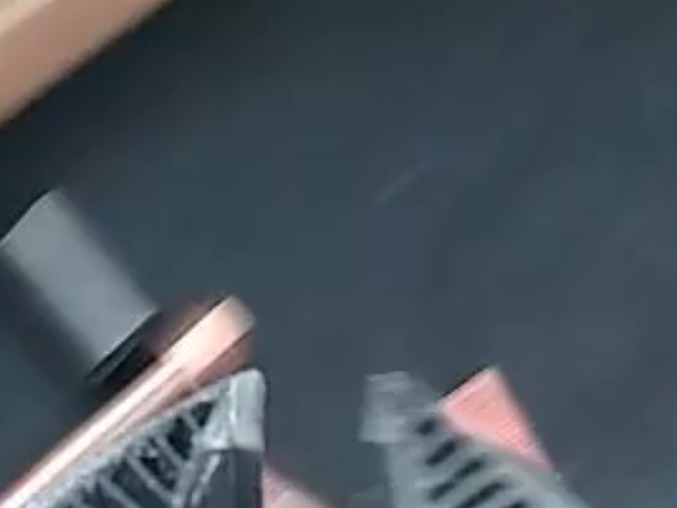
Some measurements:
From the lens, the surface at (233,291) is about 23.0 centimetres away.
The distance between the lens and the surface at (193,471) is 11.5 centimetres.
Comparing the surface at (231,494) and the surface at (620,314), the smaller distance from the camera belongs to the surface at (231,494).
